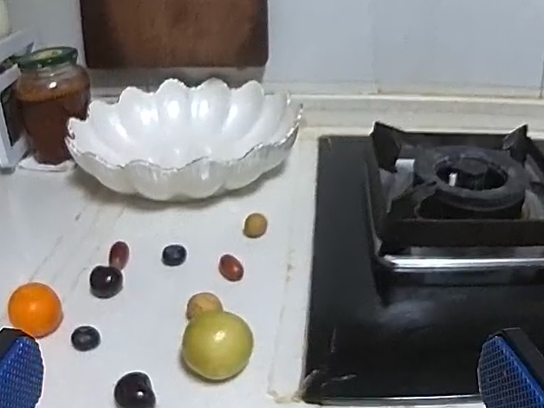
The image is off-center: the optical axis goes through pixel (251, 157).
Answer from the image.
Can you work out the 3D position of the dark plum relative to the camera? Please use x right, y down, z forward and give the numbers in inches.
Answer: (-3.2, 5.6, 12.5)
